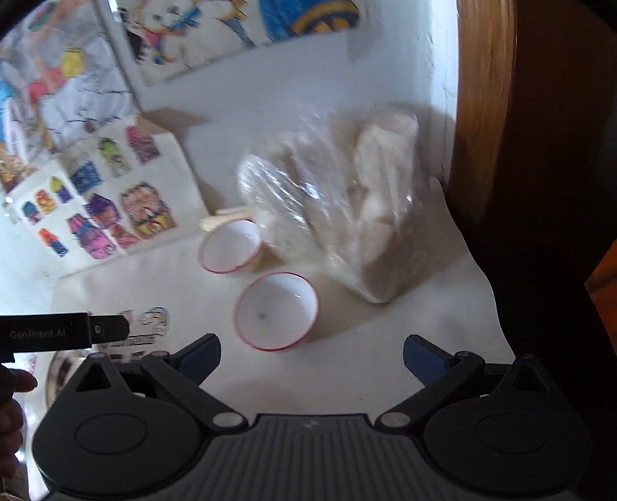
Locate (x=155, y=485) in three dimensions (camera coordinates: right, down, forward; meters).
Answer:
(-0.027, 0.037, 0.032)

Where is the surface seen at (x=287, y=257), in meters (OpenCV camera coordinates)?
(-0.031, -0.013, 0.362)

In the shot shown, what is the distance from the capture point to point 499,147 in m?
0.234

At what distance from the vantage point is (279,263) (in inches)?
14.53

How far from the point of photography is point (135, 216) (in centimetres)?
39.4

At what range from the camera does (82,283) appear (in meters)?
0.433

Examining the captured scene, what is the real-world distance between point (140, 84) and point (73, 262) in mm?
402

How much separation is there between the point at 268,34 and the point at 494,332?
0.411 m

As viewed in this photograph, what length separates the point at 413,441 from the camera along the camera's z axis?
0.159 ft

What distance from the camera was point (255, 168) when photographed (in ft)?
0.882

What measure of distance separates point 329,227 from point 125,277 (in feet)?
1.224

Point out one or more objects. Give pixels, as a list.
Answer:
- shiny steel bowl [62,367]

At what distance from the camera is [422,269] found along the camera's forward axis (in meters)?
0.319

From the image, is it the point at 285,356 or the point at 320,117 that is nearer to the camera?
the point at 320,117

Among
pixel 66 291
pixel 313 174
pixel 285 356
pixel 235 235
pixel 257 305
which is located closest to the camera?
pixel 313 174

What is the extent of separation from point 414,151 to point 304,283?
0.179m

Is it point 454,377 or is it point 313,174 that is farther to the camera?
point 313,174

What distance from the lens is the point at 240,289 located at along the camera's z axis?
14.05 inches
